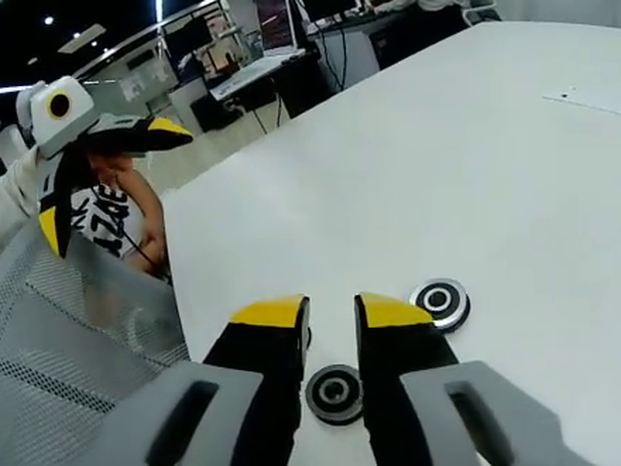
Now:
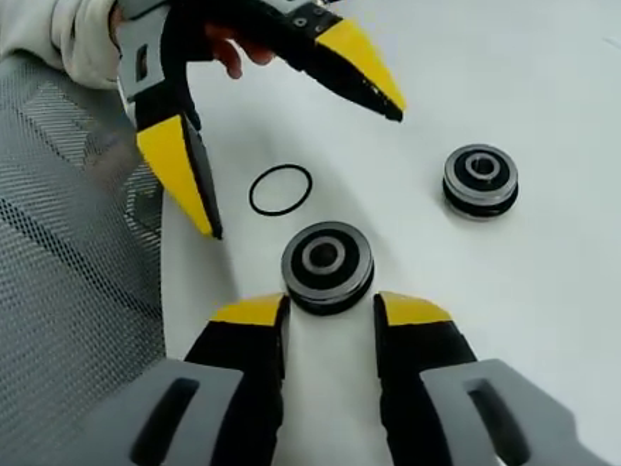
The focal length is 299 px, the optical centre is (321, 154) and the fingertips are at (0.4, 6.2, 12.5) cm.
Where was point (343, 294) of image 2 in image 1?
[348, 414]
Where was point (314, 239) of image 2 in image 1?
[323, 380]
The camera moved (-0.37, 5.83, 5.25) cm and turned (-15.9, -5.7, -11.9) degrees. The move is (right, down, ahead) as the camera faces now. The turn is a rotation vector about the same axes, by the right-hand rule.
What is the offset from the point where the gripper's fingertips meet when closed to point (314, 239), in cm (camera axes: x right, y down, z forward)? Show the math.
Same point in image 1: (323, 380)
Lens distortion: too large to triangulate
Depth by eye: about 13.4 cm
Right of the camera = (x - centre x) * depth / focal length = (314 - 321) * 13.4 / 299 = -0.3 cm
Down from the camera = (y - centre y) * depth / focal length = (239 - 154) * 13.4 / 299 = 3.8 cm
From the fingertips = (right, down, depth) - fingertips = (-0.3, 3.8, 13.4) - (0.4, 6.2, 12.5) = (-0.7, -2.4, 0.9) cm
Between the fingers? no
